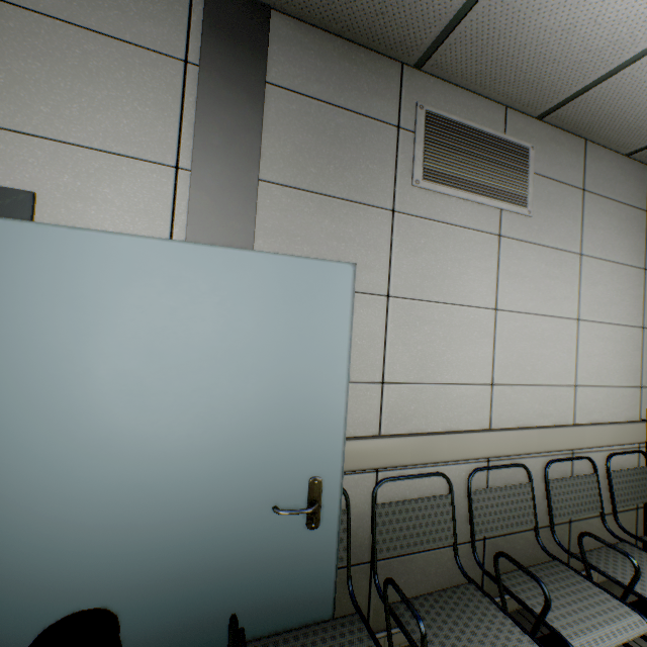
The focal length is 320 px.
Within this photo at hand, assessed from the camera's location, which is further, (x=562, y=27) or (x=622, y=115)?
(x=622, y=115)

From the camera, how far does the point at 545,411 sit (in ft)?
7.43

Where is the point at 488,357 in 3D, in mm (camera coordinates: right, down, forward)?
(1065, 218, 2084)

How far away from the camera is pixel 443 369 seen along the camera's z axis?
77.0 inches

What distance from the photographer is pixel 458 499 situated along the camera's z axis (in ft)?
6.52

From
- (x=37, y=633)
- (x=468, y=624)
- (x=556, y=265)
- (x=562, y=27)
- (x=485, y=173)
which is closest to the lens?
(x=37, y=633)

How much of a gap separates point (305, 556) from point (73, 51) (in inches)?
91.8

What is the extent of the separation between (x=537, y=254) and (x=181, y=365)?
7.72ft

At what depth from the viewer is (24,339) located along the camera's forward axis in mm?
1160

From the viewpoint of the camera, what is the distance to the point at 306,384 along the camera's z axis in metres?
1.44

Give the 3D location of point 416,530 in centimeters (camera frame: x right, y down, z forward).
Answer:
(50, 113, 176)

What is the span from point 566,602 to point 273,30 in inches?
126

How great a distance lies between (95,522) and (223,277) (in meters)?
1.04

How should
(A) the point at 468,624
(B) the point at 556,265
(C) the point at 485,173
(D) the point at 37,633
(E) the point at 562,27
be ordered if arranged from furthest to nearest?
(B) the point at 556,265 > (C) the point at 485,173 > (E) the point at 562,27 > (A) the point at 468,624 > (D) the point at 37,633

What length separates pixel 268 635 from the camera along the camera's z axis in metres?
1.34

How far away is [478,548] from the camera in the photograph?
2041 millimetres

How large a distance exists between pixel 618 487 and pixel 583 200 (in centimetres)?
215

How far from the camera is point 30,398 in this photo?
1163 millimetres

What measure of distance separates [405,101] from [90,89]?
5.15 ft

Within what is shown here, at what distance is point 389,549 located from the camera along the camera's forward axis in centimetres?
169

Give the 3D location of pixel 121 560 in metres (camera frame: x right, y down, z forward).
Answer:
(-0.77, 0.90, 1.23)

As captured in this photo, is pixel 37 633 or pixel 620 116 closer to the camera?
pixel 37 633

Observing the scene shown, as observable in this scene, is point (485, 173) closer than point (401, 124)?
No
